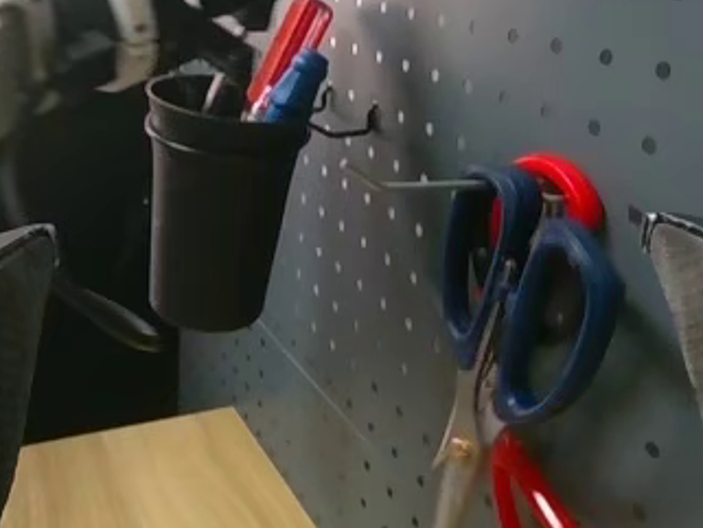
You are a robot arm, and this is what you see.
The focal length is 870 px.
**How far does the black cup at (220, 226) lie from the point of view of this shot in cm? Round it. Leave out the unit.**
41

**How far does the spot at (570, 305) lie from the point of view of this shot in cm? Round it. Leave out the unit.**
30

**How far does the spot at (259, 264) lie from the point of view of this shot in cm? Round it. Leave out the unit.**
43

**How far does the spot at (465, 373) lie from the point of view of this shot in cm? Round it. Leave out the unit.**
36

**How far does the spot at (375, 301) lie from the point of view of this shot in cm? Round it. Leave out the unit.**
44

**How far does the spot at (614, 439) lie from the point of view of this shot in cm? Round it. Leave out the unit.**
30

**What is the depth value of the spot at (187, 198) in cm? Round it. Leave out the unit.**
41

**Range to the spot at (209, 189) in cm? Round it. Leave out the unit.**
40

